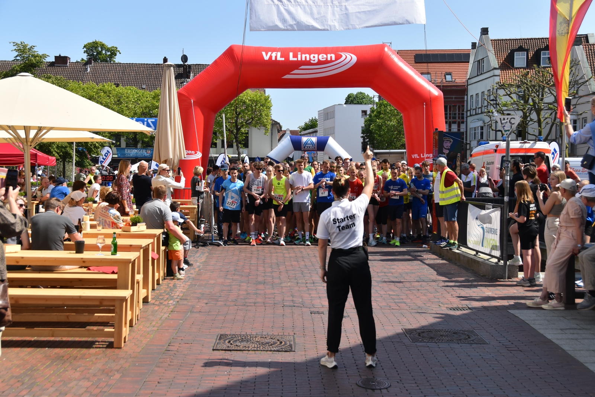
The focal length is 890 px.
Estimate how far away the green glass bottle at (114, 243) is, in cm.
950.0
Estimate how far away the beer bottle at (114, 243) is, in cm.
950.0
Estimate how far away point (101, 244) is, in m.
9.10
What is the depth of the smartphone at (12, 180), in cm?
650.0
